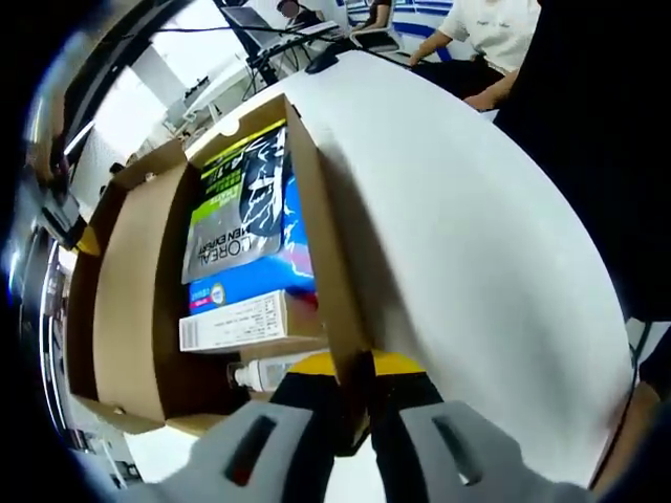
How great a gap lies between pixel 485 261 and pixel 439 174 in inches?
3.85

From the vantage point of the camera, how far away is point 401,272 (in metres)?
0.17

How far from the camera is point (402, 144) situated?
8.96 inches

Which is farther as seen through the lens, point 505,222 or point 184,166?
point 184,166

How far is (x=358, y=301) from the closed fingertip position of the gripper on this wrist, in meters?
0.05

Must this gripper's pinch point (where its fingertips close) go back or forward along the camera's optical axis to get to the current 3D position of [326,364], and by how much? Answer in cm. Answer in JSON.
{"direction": "back", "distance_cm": 2.9}

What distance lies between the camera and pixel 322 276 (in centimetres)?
11.2

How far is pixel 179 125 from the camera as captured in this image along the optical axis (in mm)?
2573

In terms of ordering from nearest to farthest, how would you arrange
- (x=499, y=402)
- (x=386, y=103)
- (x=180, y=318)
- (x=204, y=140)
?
1. (x=499, y=402)
2. (x=180, y=318)
3. (x=386, y=103)
4. (x=204, y=140)

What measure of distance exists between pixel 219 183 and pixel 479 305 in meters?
0.26

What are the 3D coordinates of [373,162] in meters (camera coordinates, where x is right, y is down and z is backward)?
(0.027, -0.101, -0.228)

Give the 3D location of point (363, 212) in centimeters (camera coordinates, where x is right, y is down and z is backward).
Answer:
(1.3, -4.0, -20.7)

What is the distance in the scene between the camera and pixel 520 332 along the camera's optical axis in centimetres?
12.4

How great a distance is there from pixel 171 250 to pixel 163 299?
0.168 ft

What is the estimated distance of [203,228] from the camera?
175mm

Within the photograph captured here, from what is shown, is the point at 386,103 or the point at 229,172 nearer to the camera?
the point at 229,172

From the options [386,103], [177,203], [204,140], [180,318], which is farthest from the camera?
[204,140]

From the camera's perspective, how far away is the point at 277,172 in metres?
0.17

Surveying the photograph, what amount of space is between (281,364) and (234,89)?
2721mm

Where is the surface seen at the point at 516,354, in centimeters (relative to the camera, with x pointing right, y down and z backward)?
(12.6, 7.5, -11.9)

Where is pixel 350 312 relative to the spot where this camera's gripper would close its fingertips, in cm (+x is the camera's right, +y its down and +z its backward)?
(0.3, -1.3, -1.4)

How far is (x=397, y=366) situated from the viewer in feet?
0.30

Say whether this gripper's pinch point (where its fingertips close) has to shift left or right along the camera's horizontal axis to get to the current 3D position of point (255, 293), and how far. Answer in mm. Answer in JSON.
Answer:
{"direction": "left", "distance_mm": 60}

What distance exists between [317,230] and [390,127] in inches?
7.86

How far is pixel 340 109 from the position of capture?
29.8 centimetres

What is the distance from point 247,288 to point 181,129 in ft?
14.77

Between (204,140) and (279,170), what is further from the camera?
(204,140)
